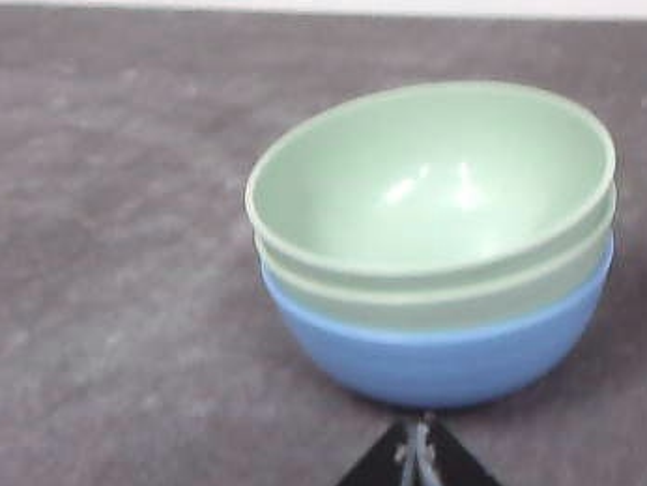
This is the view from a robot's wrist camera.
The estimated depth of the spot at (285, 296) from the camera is 298 millimeters.
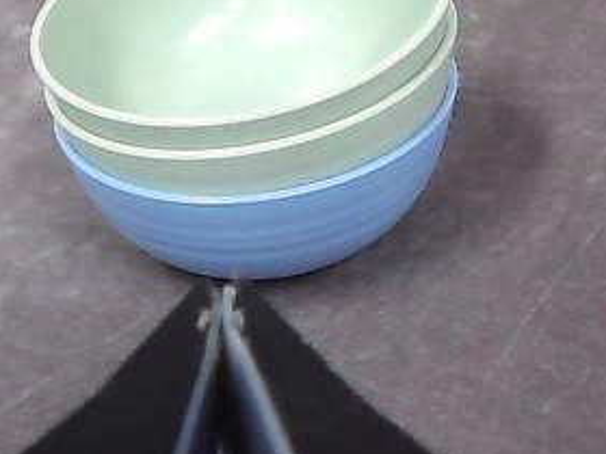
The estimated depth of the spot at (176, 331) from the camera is 113 millimeters.
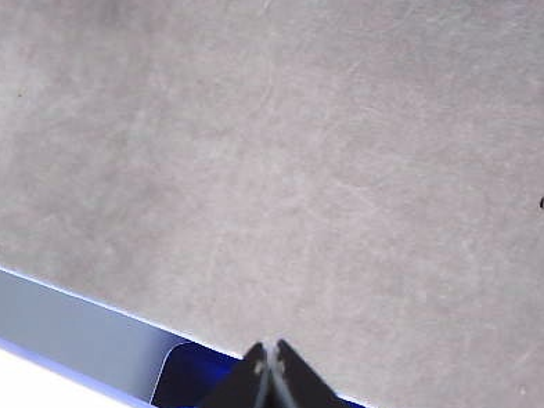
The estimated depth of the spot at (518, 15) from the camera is 343 millimeters.
